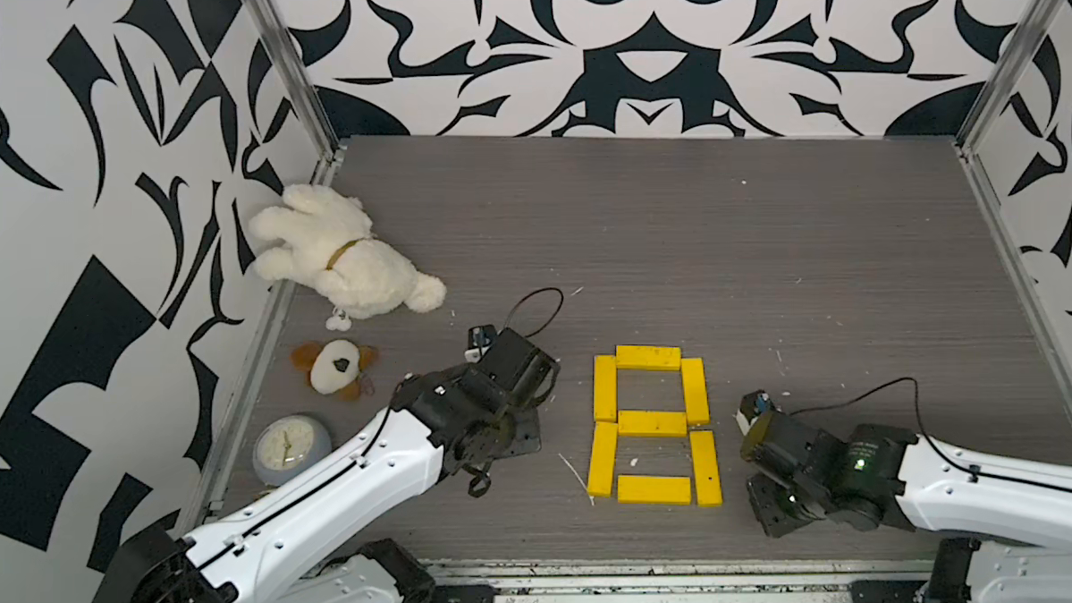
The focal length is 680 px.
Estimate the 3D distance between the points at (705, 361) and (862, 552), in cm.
29.5
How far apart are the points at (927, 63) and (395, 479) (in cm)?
103.9
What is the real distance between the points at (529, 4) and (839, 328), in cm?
68.5
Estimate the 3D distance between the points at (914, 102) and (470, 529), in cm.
99.9
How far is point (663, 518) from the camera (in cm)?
83.4
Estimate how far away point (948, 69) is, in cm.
116.6
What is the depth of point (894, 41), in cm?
112.4
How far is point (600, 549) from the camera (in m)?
0.809
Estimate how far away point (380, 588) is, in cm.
62.4
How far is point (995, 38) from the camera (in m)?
1.113
